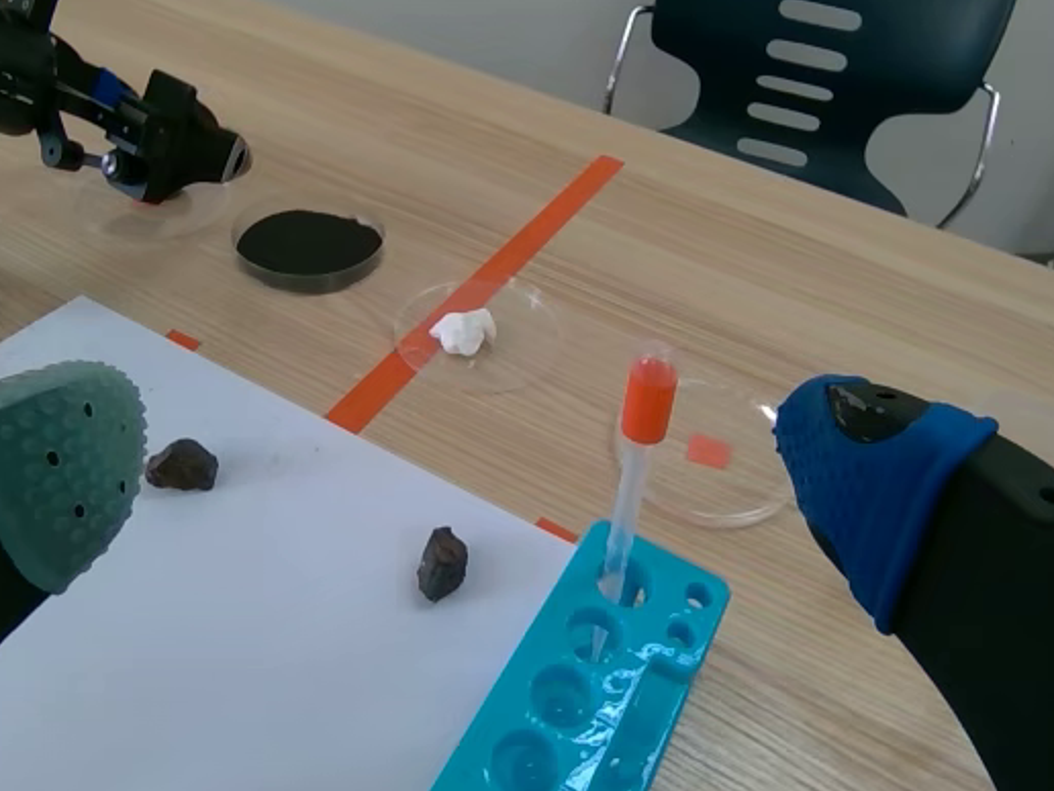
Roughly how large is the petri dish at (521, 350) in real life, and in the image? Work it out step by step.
Physical size ≈ 9.1 cm
Opposite edges: (394, 342), (560, 332)
Apparent size = sqrt((560 - 394)^2 + (342 - 332)^2) = 166 px
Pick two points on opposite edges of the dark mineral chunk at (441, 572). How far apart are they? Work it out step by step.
Physical size ≈ 2.7 cm
Opposite edges: (432, 602), (454, 536)
Apparent size = sqrt((454 - 432)^2 + (602 - 536)^2) = 70 px
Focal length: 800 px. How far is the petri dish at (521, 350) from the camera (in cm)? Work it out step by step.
Depth = focal length * physical size / apparent size = 800 * 9.1 / 166 = 43.9 cm
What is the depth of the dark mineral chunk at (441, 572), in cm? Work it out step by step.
Depth = focal length * physical size / apparent size = 800 * 2.7 / 70 = 30.9 cm
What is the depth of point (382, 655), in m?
0.301
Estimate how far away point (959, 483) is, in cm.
8.4
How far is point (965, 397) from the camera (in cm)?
44.7
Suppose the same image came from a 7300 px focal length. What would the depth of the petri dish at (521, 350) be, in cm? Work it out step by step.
Depth = focal length * physical size / apparent size = 7300 * 9.1 / 166 = 400.2 cm
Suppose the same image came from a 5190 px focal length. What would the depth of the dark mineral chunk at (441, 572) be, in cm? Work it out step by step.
Depth = focal length * physical size / apparent size = 5190 * 2.7 / 70 = 200.2 cm
